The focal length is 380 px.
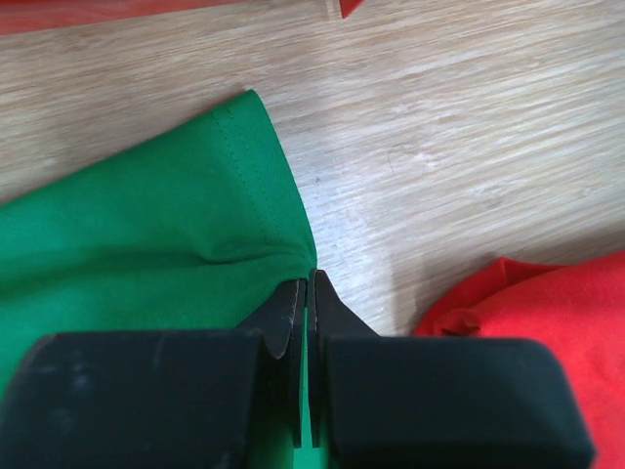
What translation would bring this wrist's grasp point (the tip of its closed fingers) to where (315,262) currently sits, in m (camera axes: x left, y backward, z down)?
(-0.004, -0.021, -0.005)

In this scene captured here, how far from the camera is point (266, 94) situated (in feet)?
0.513

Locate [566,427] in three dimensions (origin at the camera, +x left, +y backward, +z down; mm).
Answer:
(-20, -30, 15)

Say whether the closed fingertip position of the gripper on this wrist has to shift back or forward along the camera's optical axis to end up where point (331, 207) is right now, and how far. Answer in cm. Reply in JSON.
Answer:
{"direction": "forward", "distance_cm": 2.4}

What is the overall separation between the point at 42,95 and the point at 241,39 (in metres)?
0.076

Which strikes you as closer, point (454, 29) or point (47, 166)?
point (47, 166)

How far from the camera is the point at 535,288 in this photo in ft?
0.560

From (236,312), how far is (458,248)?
0.378 feet

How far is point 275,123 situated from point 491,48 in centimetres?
10.9

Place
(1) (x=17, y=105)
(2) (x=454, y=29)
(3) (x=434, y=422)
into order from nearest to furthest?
(3) (x=434, y=422), (1) (x=17, y=105), (2) (x=454, y=29)

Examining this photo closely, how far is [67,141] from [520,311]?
0.622 ft

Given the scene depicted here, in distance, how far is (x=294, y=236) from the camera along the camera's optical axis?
16.3 centimetres

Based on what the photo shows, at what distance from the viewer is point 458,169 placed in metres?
0.186

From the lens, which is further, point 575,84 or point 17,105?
point 575,84

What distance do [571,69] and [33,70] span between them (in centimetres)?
23.9

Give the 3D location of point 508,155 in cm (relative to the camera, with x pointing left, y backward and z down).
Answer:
(-9.8, -19.2, -3.9)

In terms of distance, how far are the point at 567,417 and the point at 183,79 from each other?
0.156m

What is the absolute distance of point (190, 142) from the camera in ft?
0.481

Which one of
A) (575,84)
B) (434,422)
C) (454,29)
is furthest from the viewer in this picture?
(575,84)

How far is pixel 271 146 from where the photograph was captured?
15.5 cm

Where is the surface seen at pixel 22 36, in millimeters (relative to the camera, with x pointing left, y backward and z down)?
(101, -132, -69)

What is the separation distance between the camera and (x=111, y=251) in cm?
14.7

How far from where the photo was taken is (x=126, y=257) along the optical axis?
149 mm

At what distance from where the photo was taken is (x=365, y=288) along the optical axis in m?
0.185

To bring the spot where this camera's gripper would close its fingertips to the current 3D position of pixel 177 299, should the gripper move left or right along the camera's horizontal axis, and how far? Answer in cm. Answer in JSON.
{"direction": "left", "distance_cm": 5.1}

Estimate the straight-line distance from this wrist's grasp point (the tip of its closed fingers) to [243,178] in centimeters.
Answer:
4.8

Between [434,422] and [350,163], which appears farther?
[350,163]
